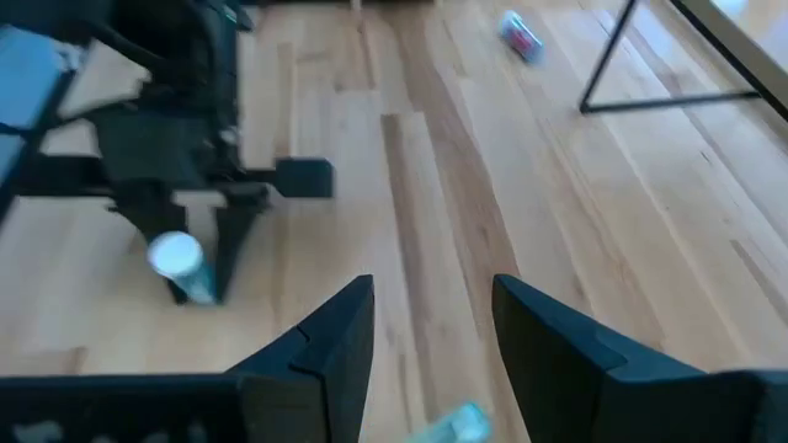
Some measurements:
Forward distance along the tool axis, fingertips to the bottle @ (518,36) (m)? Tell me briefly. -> Approximately 0.402 m.
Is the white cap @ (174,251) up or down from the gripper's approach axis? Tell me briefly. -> It's down.
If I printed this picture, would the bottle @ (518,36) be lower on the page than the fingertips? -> No.
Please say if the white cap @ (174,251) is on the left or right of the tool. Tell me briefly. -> Easy: left.
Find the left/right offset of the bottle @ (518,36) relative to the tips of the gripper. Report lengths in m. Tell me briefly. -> From here, 0.121 m right.
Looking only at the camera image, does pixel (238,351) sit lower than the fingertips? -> Yes.
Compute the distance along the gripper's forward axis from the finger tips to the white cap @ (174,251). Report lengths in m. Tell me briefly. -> Approx. 0.113 m.
